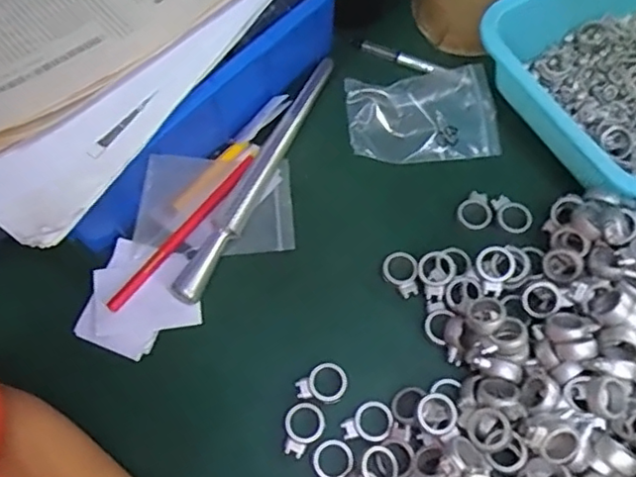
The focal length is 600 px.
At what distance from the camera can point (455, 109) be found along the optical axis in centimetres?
50.8

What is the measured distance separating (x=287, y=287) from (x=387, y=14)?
282mm

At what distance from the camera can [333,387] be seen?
16.14 inches

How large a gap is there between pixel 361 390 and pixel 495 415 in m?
0.089

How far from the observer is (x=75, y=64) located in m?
0.422

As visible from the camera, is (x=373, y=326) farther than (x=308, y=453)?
Yes

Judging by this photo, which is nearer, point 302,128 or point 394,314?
point 394,314

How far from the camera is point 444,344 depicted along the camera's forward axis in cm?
42.0

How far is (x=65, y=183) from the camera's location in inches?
15.31

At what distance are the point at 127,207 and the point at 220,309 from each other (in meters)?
0.102

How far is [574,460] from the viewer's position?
1.179 ft

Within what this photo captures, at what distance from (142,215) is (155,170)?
43 millimetres

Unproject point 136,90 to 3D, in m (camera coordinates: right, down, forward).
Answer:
(-0.127, -0.103, 0.418)

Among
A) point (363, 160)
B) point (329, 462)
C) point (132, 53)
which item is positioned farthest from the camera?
point (363, 160)

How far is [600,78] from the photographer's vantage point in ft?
1.643

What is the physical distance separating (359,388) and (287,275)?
0.333 ft

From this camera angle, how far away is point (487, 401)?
385mm

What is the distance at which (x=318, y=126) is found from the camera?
49.7 centimetres

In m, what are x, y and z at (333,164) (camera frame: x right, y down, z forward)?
(0.012, -0.060, 0.486)

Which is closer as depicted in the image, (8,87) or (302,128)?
(8,87)

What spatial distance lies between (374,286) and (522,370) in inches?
4.61

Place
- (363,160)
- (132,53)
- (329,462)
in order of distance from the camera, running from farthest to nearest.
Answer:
(363,160) > (132,53) > (329,462)

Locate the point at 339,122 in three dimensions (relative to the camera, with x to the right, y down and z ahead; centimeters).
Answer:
(1.8, -9.7, 50.0)
